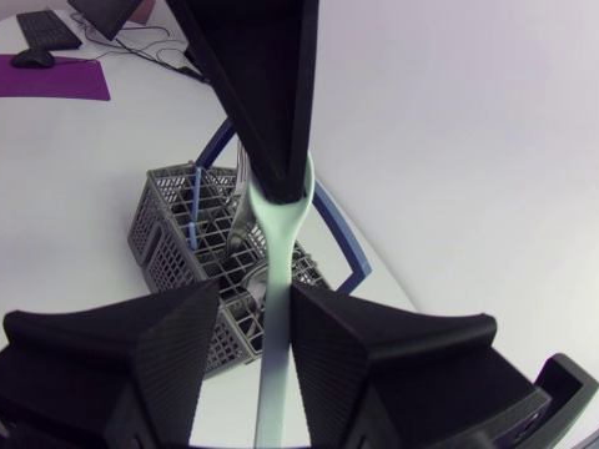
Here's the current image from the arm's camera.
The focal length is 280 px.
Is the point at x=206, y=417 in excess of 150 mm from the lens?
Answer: yes
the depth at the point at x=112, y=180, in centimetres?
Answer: 36.8 cm
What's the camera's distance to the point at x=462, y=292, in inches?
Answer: 25.6 in
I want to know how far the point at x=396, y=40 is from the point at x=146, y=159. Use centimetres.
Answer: 72.2 cm
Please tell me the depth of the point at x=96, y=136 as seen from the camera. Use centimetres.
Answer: 39.6 cm
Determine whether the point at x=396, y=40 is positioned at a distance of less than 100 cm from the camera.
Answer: yes
